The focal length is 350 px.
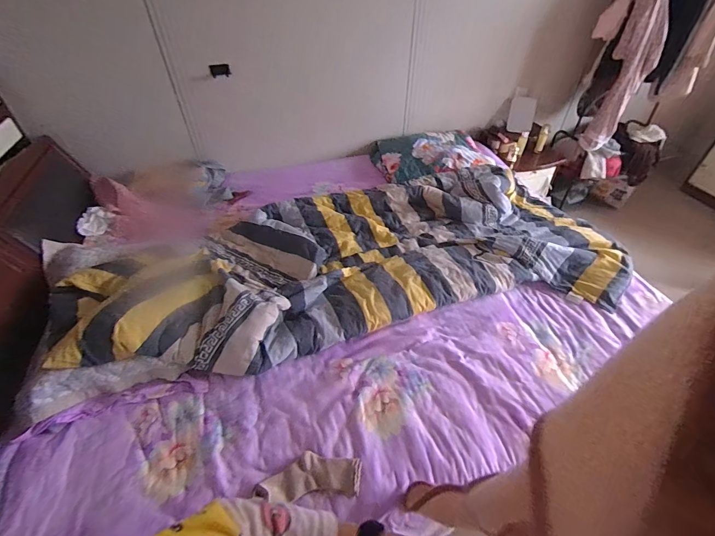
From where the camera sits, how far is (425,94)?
206.0 centimetres

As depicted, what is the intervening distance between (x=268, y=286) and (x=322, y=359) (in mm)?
322

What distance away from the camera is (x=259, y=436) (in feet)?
3.066

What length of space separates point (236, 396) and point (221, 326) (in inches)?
8.16

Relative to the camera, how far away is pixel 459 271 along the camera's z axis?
4.194ft

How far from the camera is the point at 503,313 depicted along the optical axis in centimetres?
122.5

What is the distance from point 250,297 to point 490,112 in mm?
1996

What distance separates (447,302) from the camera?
4.007 feet

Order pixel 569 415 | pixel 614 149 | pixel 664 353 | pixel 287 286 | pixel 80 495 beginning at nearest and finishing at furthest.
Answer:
pixel 664 353 < pixel 569 415 < pixel 80 495 < pixel 287 286 < pixel 614 149

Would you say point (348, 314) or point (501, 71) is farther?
point (501, 71)

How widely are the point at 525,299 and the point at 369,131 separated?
5.122 ft

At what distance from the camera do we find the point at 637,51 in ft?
5.727

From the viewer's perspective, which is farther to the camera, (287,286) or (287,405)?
(287,286)

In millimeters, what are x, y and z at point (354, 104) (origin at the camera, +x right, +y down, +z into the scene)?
(-19, -1066, 2273)

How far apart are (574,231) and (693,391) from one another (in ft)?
4.713

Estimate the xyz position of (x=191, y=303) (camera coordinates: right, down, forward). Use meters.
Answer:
(-0.501, 0.107, 1.055)

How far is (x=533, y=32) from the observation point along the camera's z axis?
1972mm

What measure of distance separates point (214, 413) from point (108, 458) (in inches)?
10.18

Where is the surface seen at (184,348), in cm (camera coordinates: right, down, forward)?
(-50.1, 23.3, 101.2)

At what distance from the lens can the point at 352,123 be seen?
234.9cm

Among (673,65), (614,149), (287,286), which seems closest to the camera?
(287,286)

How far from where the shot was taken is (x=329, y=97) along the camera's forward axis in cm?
225.9

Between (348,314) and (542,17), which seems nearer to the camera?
(348,314)
